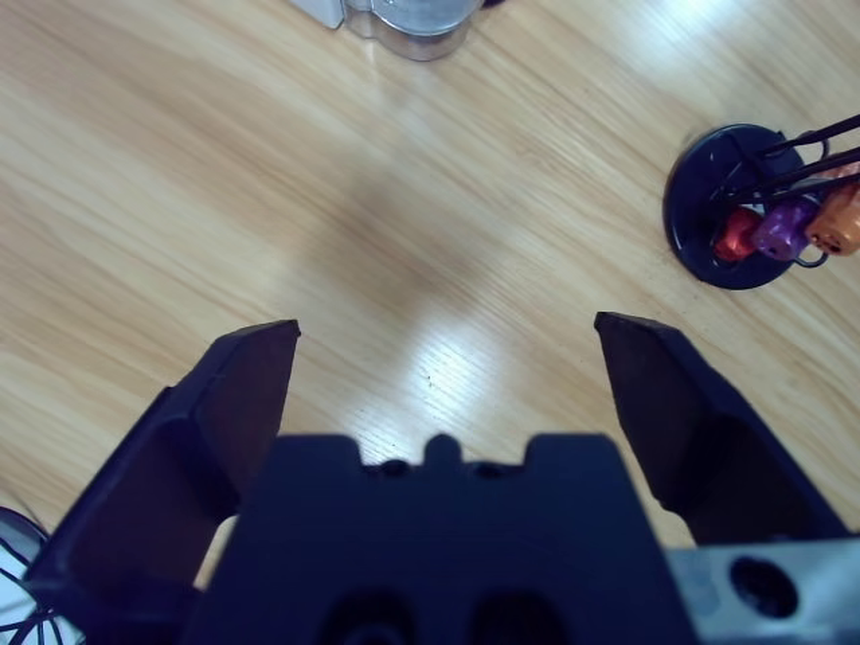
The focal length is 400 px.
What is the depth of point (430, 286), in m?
0.266
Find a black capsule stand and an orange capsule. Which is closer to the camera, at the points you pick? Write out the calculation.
Black capsule stand: pixel (745, 164), depth ≈ 26.3 cm
Orange capsule: pixel (835, 231), depth ≈ 18.4 cm
Comparison: 18.4 < 26.3
Answer: orange capsule
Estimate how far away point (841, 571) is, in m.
0.045
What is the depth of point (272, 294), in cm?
25.8
